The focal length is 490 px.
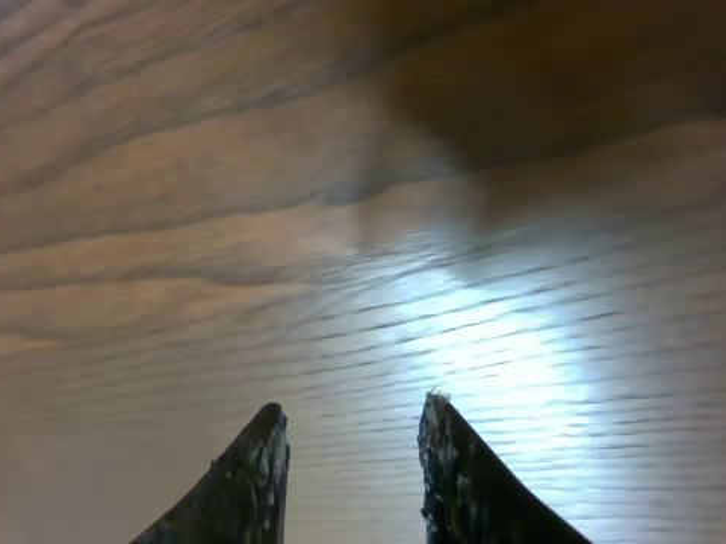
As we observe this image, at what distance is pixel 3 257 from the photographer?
156 mm

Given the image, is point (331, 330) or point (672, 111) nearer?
point (672, 111)

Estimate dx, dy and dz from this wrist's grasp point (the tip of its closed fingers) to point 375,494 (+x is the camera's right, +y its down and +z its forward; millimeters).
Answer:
(8, 38, 65)

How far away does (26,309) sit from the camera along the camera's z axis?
0.537 ft

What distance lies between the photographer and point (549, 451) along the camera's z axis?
13.5cm

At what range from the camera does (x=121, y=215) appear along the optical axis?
13.5 centimetres

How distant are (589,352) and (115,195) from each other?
0.426 feet

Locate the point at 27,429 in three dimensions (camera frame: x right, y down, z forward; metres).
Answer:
(-0.140, 0.066, 0.197)

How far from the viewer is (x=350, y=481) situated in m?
0.160

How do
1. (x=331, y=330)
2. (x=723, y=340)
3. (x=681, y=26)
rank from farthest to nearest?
1. (x=331, y=330)
2. (x=723, y=340)
3. (x=681, y=26)

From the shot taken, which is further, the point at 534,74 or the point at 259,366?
the point at 259,366

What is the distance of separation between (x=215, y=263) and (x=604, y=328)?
0.327 ft

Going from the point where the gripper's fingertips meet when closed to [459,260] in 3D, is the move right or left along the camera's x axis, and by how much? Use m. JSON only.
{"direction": "right", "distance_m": 0.027}

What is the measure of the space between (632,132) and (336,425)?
0.110 metres

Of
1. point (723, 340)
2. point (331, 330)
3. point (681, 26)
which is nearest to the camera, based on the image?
point (681, 26)

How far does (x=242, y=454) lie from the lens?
71 millimetres

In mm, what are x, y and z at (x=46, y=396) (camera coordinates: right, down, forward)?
(-122, 48, 183)

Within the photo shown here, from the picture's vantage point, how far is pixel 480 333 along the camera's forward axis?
0.407 ft

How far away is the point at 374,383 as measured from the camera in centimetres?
13.9

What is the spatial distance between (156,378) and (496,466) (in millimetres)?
129

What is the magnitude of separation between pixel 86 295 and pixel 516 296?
130 millimetres

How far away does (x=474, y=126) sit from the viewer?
10.3cm

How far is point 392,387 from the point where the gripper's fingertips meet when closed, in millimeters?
46

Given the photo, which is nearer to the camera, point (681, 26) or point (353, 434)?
point (681, 26)

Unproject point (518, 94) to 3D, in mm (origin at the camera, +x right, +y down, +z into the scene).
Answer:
(31, -35, 98)

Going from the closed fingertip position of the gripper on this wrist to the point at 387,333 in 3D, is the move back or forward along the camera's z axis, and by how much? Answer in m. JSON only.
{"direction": "forward", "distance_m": 0.036}

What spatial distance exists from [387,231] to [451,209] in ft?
0.052
